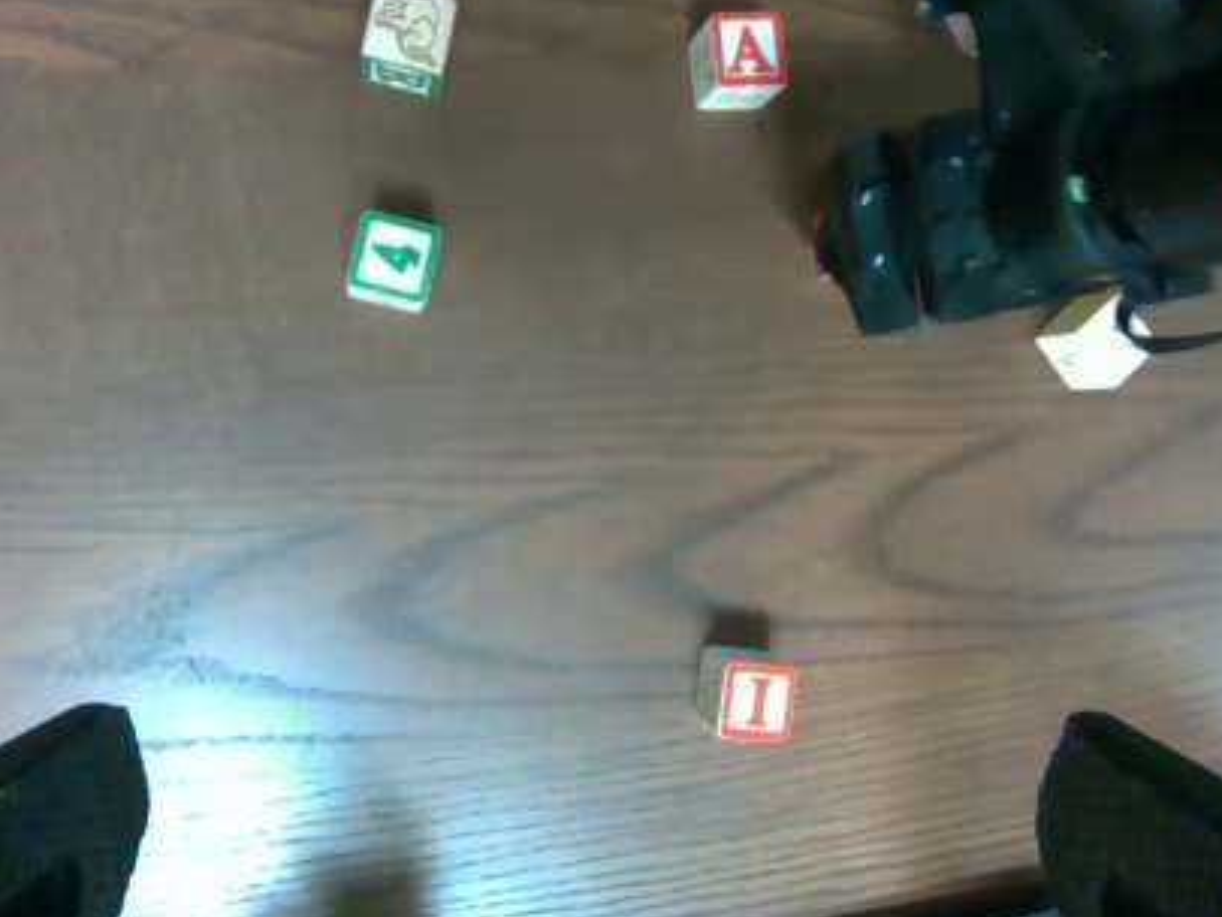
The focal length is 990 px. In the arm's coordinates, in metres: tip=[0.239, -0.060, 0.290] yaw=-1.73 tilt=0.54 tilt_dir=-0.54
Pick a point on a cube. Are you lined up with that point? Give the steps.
Cube: pixel (399, 242)
Spot straight below the gripper: (413, 523)
Error right in the image ~ -0.009 m
Error up in the image ~ 0.105 m
Image right, in the arm's axes = (cos(yaw), sin(yaw)) = (cos(-1.73), sin(-1.73)) = (-0.159, -0.987)
Image up, in the arm's axes = (-sin(yaw), cos(yaw)) = (0.987, -0.159)
Move = error right * image right + error up * image up = -0.009 * (-0.159, -0.987) + 0.105 * (0.987, -0.159) = (0.105, -0.008) m
New position = tip + move = (0.239, -0.060) + (0.105, -0.008) = (0.344, -0.068) m
Length of the move = sqrt(0.105**2 + (-0.008)**2) = 0.105 m
Lined up (within 0.02 m)? 0.105 >= 0.02, so no
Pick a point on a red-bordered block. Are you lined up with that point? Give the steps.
Red-bordered block: pixel (761, 683)
Spot straight below the gripper: (413, 523)
Error right in the image ~ 0.134 m
Error up in the image ~ -0.060 m
Image right, in the arm's axes = (cos(yaw), sin(yaw)) = (cos(-1.73), sin(-1.73)) = (-0.159, -0.987)
Image up, in the arm's axes = (-sin(yaw), cos(yaw)) = (0.987, -0.159)
Move = error right * image right + error up * image up = 0.134 * (-0.159, -0.987) + (-0.060) * (0.987, -0.159) = (-0.081, -0.123) m
New position = tip + move = (0.239, -0.060) + (-0.081, -0.123) = (0.158, -0.183) m
Length of the move = sqrt((-0.081)**2 + (-0.123)**2) = 0.147 m
Lined up (within 0.02 m)? 0.147 >= 0.02, so no
